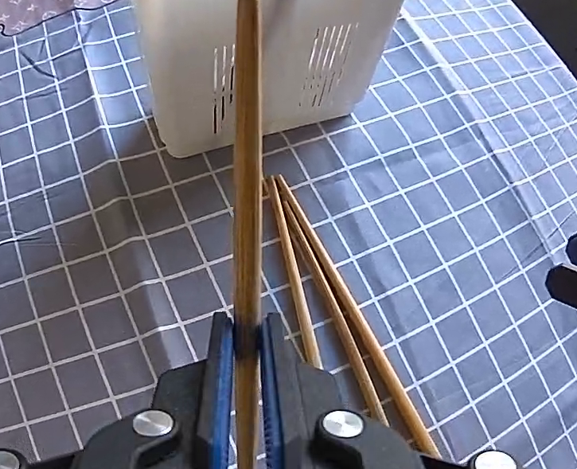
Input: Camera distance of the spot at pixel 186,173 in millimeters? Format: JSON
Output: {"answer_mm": 296}
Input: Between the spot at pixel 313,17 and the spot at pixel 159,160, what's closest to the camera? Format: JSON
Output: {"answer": "spot at pixel 313,17"}
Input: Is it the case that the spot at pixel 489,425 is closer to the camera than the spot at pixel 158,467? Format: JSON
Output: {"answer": false}
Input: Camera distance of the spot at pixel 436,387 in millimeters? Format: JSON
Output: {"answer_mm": 264}
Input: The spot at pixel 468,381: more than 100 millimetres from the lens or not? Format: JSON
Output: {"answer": true}
